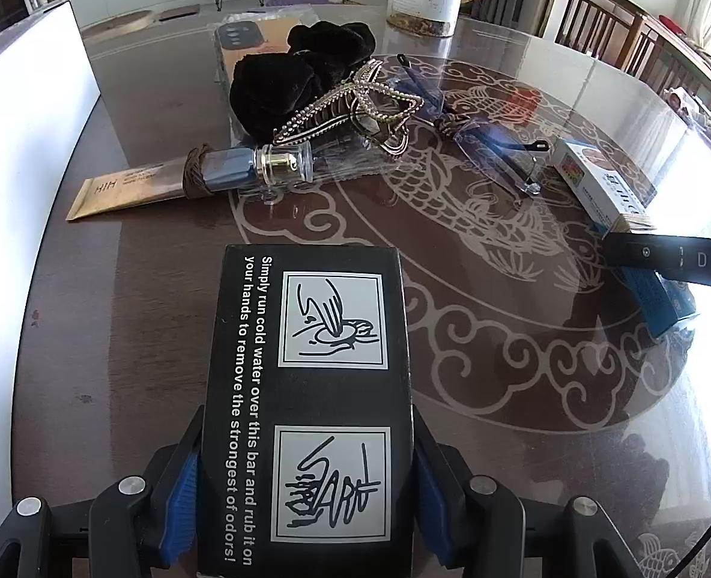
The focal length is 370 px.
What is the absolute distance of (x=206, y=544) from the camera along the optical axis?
67mm

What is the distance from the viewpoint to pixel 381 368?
94 mm

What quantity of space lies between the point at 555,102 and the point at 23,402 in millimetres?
450

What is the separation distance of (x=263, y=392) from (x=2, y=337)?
12.6 cm

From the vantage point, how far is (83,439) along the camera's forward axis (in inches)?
3.97

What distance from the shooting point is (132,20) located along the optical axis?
149.7cm

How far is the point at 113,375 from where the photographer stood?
11.6 centimetres

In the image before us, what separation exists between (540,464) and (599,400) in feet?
0.153

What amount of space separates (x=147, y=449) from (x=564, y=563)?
0.128 m

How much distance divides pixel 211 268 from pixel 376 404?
0.313 feet

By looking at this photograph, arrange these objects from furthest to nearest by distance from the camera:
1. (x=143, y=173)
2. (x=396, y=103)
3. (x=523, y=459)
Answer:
(x=396, y=103) > (x=143, y=173) > (x=523, y=459)

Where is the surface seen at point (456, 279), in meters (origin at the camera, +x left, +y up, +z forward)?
(-0.045, 0.004, 0.159)

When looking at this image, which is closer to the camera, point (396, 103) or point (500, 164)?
point (396, 103)

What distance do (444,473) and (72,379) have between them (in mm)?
138

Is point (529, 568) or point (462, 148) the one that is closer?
point (529, 568)

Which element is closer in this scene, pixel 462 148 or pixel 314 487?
pixel 314 487

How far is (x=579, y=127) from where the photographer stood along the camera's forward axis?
272 millimetres

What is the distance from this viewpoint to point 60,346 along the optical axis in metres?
0.118

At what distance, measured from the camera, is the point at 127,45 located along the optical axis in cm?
28.9

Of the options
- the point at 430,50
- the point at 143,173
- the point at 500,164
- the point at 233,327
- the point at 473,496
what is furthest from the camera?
the point at 430,50

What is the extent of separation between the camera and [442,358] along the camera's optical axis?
0.454ft

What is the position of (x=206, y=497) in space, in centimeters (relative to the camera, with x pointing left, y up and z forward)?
(3.4, -4.9, 7.2)

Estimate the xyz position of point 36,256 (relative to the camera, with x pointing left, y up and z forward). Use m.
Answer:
(0.160, 0.021, 0.136)
